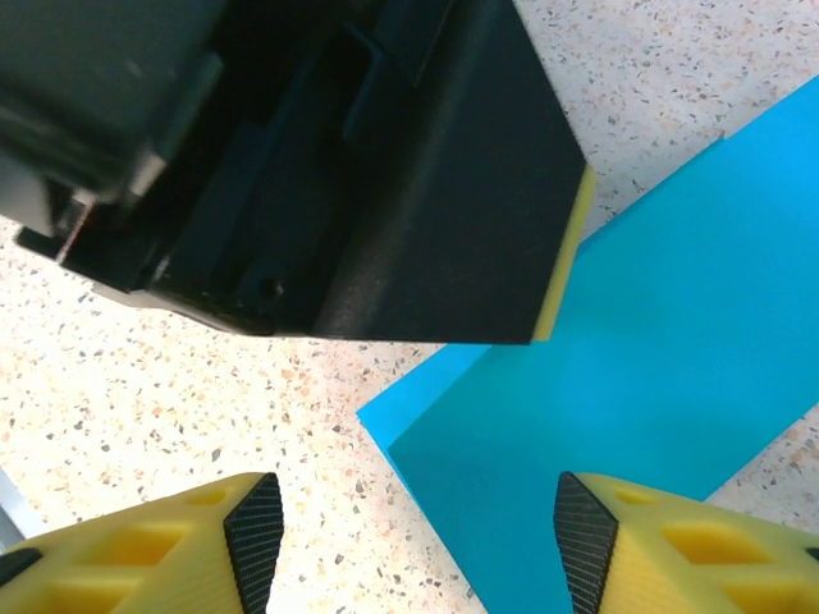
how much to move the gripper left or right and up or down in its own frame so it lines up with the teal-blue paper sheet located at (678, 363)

Move 9.5 centimeters right and 2.5 centimeters down.

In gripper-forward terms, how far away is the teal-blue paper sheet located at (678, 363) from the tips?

Looks like 8.6 centimeters.

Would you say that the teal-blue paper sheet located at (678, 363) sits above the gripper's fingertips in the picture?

Yes.

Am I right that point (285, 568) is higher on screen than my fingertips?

No.

